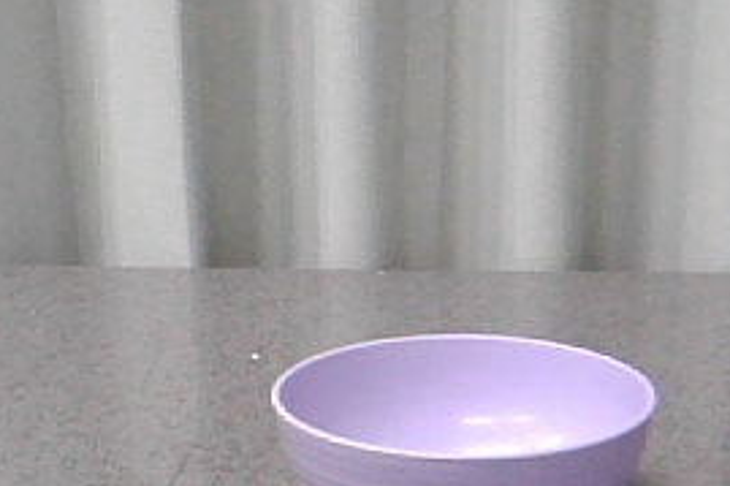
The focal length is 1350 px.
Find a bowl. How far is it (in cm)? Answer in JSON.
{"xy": [487, 481], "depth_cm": 40.6}
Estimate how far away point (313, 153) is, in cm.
89.5
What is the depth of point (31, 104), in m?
0.900
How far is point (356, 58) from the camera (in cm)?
86.0
